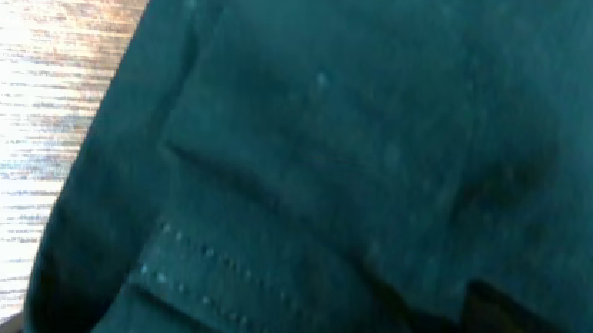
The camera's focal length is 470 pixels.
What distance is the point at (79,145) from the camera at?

Depth: 10.1 centimetres.

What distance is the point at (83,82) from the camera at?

Depth: 10.0 centimetres.

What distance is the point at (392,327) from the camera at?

Depth: 11.0 centimetres.

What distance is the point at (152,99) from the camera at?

Depth: 9.9 centimetres.

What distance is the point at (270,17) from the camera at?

Depth: 10.5 centimetres.

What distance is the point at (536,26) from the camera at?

Depth: 12.1 centimetres.

